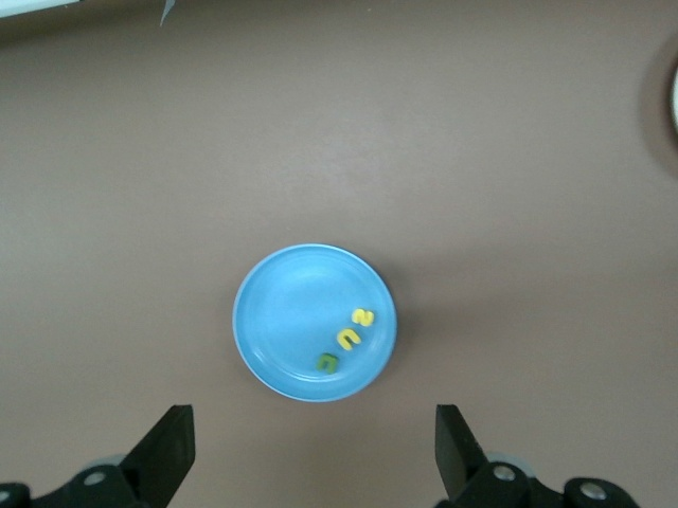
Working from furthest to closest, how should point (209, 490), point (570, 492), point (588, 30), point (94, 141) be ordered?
1. point (209, 490)
2. point (94, 141)
3. point (588, 30)
4. point (570, 492)

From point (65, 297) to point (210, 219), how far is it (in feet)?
0.730

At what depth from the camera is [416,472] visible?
53.6 cm

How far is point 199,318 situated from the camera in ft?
1.727

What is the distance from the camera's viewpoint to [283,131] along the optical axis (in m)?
0.494

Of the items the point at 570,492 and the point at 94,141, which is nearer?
the point at 570,492

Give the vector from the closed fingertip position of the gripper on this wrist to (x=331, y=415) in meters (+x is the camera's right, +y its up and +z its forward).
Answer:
(-0.004, -0.142, 0.369)

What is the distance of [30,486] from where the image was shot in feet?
1.854

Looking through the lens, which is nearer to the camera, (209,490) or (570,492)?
(570,492)

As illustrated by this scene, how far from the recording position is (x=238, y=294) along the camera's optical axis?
0.494 m

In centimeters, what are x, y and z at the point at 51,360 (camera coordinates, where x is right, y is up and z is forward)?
(-38.8, -13.6, 54.3)

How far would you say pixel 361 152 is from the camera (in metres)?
0.493

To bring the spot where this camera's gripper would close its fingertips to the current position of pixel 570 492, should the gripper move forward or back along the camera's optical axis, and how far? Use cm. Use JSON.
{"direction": "back", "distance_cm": 6.8}

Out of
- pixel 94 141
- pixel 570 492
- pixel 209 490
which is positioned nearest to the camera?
pixel 570 492

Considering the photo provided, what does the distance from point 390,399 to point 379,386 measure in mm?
22

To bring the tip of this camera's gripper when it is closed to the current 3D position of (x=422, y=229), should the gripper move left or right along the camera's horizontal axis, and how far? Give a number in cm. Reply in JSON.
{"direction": "right", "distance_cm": 10.8}

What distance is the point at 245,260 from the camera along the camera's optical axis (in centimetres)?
51.5

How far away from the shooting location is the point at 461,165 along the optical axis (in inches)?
19.25

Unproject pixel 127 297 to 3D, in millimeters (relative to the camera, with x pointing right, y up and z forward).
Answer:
(-278, -51, 528)

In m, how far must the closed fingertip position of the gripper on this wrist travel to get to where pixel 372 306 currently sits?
0.346

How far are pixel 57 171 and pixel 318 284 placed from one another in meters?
0.358

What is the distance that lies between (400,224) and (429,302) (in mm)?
103

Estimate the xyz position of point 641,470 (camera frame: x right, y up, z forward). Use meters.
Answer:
(0.383, -0.271, 0.522)

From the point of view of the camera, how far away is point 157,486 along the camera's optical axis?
120 mm

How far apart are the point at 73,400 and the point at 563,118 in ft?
2.360

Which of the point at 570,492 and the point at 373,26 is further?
the point at 373,26

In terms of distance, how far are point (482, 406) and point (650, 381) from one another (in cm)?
21.0
